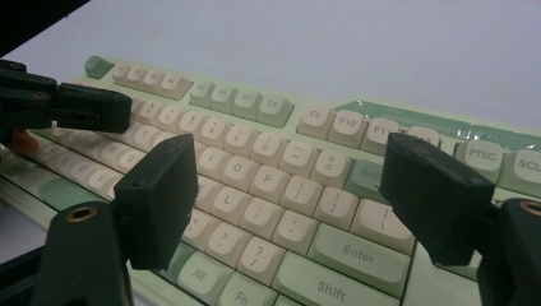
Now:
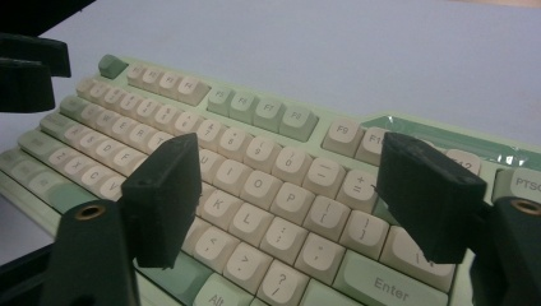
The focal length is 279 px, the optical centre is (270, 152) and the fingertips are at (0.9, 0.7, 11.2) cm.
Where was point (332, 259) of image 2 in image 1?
[305, 231]
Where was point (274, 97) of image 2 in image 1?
[252, 88]
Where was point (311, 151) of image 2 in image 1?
[287, 135]
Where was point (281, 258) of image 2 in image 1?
[258, 233]
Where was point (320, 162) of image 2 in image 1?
[295, 145]
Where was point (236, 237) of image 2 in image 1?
[217, 218]
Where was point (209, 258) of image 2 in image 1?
[192, 236]
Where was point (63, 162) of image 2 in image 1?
[51, 158]
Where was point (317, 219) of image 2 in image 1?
[292, 197]
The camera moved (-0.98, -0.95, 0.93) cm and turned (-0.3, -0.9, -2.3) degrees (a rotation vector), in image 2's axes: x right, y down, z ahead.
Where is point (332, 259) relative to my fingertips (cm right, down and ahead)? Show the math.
Match in image 1: (305, 231)
Lens distortion: small
Corrected for the turn = (305, 231) rotated by (0.3, 0.9, 2.3) degrees = (306, 231)
Disparity in y = 231 - 259 = -28 px
Pixels from centre = 231 - 152 = 79 px
Depth = (focal length * move down - pixels from centre * move ahead) / disparity = (279 * (-0.95) - 79 * 0.93) / (-28) = (-265.05 - 73.47) / (-28) = -338.52 / (-28) = 12.1 cm
Right of the camera = (x - centre x) * depth / focal length = (332 - 270) * 12.1 / 279 = 2.7 cm
Down from the camera = (y - centre y) * depth / focal length = (259 - 152) * 12.1 / 279 = 4.6 cm
Offset = (right, down, depth) - fingertips = (2.7, 4.6, 12.1) - (0.9, 0.7, 11.2) = (1.8, 3.9, 0.9) cm
Between the fingers? no
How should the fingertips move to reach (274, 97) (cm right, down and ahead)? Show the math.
Match in image 1: (252, 88)
Lens distortion: small
Corrected for the turn = (252, 88) rotated by (0.3, 0.9, 2.3) degrees = (259, 86)
Disparity in x = 259 - 274 = -15 px
Pixels from centre = 259 - 270 = -11 px
Depth = (focal length * move right - pixels from centre * move ahead) / disparity = (279 * (-0.98) - (-11) * 0.93) / (-15) = (-273.42 - (-10.23)) / (-15) = -263.19 / (-15) = 17.5 cm
Right of the camera = (x - centre x) * depth / focal length = (274 - 270) * 17.5 / 279 = 0.3 cm
Down from the camera = (y - centre y) * depth / focal length = (97 - 152) * 17.5 / 279 = -3.4 cm
Offset = (right, down, depth) - fingertips = (0.3, -3.4, 17.5) - (0.9, 0.7, 11.2) = (-0.6, -4.1, 6.3) cm
Between the fingers? no
